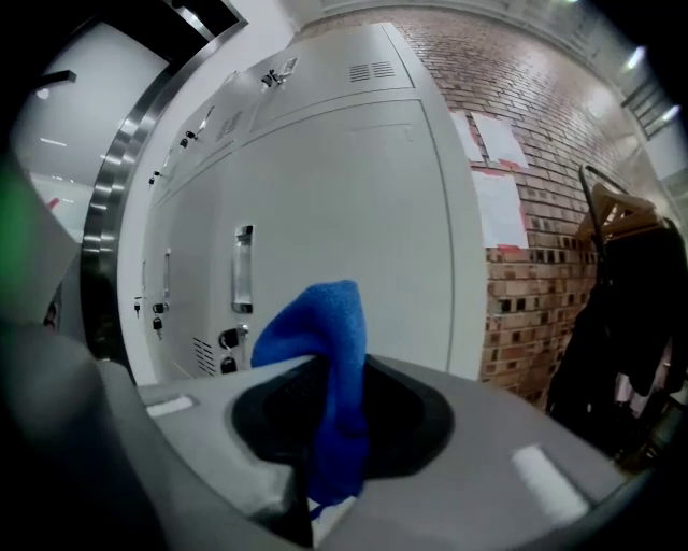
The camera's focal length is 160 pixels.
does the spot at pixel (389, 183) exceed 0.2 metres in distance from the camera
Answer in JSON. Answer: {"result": false}
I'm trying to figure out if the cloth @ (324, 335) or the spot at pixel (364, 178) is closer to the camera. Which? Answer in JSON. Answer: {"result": "cloth @ (324, 335)"}
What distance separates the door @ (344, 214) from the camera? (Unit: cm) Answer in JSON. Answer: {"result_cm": 15.6}
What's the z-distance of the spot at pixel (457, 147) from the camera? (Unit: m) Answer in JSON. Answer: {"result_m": 0.118}
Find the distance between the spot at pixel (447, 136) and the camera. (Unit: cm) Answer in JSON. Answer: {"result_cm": 12.0}
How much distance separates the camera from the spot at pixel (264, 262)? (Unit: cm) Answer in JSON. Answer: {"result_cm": 18.2}
